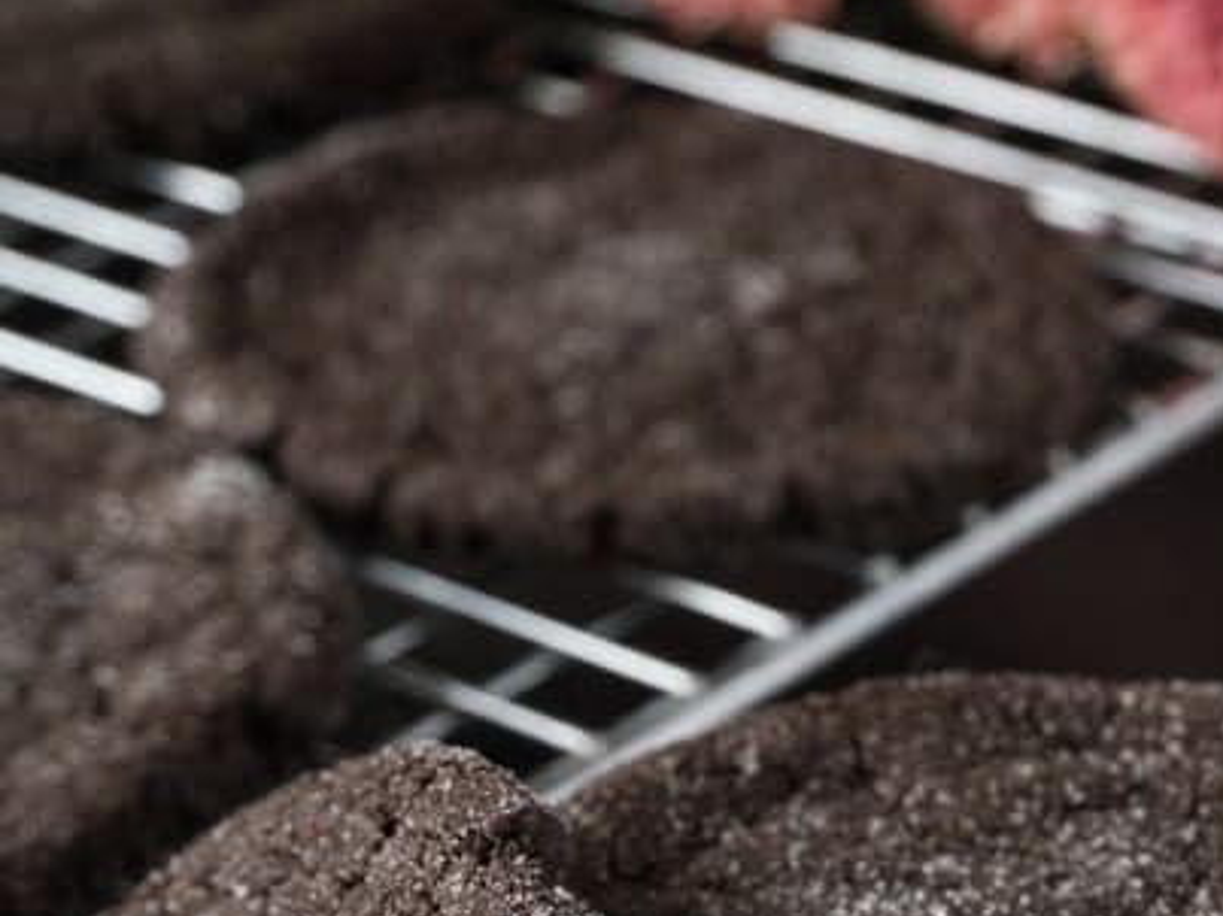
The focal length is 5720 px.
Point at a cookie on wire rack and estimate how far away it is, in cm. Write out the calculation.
Position in the image: (632, 335)
Opposite edges: (150, 326), (1106, 353)
Span in pixels = √((1106 − 150)² + (353 − 326)²) = 956 px
True span ≈ 9.2 cm
Distance = focal length × true span / span in pixels = 5720 × 9.2 / 956 = 55.0 cm
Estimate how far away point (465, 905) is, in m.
0.394
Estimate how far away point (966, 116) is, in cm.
62.9
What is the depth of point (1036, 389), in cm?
53.5
